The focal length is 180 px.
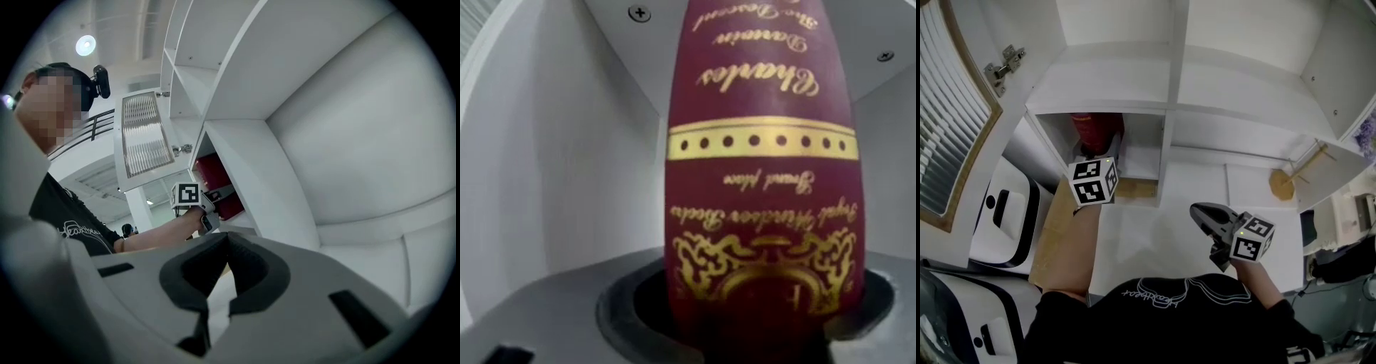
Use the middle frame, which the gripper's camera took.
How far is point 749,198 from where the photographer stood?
0.042 metres

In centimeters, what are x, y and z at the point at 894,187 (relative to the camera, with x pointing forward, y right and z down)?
(9.0, 17.8, 1.3)

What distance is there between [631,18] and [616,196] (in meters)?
0.138

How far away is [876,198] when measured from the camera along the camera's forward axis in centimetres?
11.3

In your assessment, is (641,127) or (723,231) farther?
(641,127)

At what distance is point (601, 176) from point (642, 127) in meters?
0.082

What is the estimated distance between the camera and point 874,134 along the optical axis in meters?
0.109

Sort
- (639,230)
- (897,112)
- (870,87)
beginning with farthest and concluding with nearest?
(639,230) > (870,87) > (897,112)

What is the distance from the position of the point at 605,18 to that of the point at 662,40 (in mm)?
43

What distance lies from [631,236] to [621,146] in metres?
0.093

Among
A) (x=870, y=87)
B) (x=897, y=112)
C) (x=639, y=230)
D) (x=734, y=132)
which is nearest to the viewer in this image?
(x=734, y=132)

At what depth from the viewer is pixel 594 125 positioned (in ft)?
0.410

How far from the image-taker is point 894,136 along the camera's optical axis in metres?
0.085

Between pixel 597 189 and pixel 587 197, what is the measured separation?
0.012 metres

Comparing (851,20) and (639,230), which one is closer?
(851,20)

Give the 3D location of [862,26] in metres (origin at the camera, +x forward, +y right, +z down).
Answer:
(0.049, 0.102, -0.099)

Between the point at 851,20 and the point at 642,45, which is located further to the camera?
the point at 642,45

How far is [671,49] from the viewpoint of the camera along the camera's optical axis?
0.117 m

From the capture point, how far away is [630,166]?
18.7 centimetres

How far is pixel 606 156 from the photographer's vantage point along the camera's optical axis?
0.145 m

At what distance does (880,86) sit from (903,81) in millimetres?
29

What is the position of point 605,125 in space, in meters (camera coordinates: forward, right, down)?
(0.137, -0.066, -0.042)

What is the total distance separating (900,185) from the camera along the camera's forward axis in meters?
0.084
